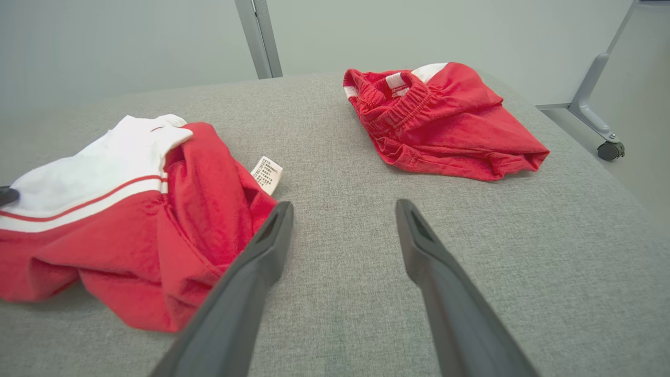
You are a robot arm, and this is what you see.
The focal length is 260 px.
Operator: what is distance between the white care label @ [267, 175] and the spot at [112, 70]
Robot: 77.2 cm
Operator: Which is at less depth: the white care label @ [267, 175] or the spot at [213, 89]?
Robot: The white care label @ [267, 175]
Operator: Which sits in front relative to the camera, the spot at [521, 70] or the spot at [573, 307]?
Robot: The spot at [573, 307]
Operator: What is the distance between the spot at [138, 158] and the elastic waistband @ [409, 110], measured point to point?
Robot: 20.1 cm
